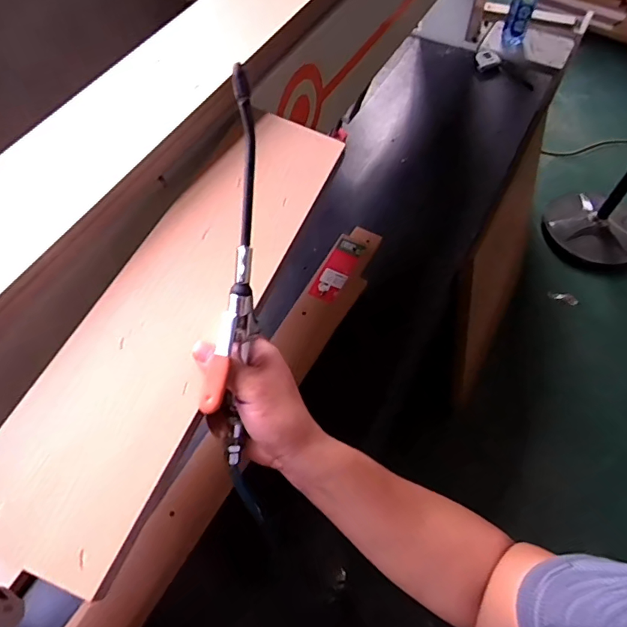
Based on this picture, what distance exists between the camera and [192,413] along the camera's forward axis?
38.3cm

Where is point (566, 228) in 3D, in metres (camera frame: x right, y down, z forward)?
(1.142, -0.384, 2.167)

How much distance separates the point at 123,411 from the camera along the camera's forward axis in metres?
0.379

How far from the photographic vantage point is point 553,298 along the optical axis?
1909mm

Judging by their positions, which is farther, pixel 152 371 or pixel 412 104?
pixel 412 104

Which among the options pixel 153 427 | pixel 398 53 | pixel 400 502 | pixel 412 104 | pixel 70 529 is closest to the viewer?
pixel 70 529

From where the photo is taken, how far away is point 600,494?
147.9cm

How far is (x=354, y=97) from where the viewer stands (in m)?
1.120

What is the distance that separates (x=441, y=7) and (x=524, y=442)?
4.601 ft

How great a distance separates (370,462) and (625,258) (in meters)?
2.106

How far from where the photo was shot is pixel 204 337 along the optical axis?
0.412 metres

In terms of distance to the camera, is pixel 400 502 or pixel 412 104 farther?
pixel 412 104

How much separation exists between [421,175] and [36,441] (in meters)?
1.087

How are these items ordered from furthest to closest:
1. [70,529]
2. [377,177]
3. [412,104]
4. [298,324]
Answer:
[412,104]
[377,177]
[298,324]
[70,529]

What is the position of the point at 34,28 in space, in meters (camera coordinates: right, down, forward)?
(-0.890, -0.909, 1.533)

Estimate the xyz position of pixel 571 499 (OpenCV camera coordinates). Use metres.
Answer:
(0.816, 0.588, 1.521)

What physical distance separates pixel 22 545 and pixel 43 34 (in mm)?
1766

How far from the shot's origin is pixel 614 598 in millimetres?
324

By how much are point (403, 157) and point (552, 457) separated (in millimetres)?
1062

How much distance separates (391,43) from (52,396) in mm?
1003

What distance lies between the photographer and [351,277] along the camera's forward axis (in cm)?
91.5

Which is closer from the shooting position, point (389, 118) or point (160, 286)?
point (160, 286)

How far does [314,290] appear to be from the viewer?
88.5 cm
